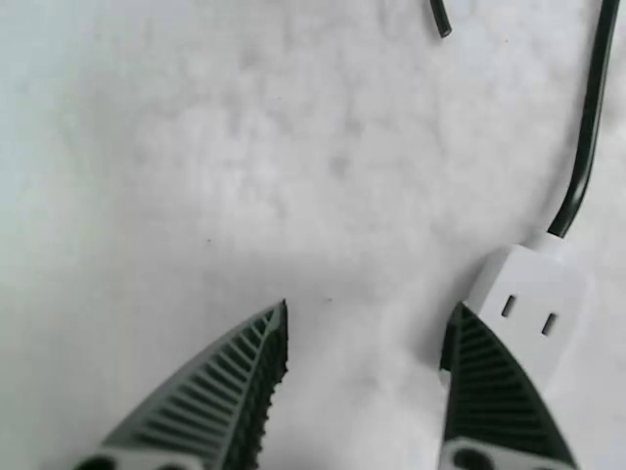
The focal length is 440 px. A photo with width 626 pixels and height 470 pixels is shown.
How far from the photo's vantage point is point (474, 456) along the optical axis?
7.3cm

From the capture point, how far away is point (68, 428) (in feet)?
0.575

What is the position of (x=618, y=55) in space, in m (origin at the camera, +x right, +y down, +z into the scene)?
(0.099, -0.059, 0.143)

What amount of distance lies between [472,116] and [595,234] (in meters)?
0.055

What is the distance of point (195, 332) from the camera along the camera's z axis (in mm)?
167

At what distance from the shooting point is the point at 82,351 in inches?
6.89

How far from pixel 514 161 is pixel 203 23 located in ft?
0.408

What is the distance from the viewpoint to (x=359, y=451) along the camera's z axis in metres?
0.155

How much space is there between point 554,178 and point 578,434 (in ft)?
0.272

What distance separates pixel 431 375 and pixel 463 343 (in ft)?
0.164

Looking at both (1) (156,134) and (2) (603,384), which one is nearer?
(2) (603,384)

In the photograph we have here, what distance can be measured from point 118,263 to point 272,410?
0.267ft

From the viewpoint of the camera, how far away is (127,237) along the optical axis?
0.173m

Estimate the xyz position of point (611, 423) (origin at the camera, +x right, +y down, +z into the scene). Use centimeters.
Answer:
(9.5, 6.0, 14.0)

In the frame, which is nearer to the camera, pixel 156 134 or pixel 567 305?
pixel 567 305

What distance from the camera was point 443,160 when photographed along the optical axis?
0.152 metres

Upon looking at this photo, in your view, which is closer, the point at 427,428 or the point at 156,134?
the point at 427,428

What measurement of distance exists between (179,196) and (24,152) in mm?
71

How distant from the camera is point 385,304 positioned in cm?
15.4

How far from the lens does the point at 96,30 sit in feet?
0.584

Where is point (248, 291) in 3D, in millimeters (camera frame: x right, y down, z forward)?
(-24, 20, 163)
